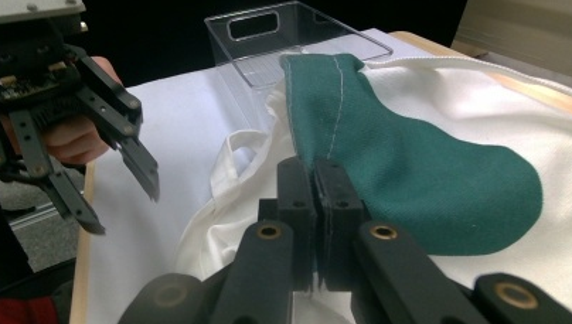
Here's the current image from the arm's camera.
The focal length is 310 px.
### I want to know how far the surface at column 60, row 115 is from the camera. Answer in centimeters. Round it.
~20 centimeters.

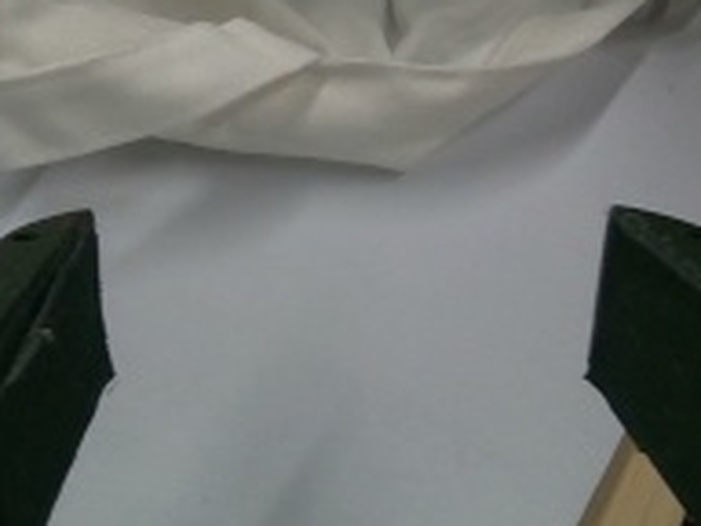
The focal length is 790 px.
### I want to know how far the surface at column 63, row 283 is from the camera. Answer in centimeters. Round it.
~8 centimeters.

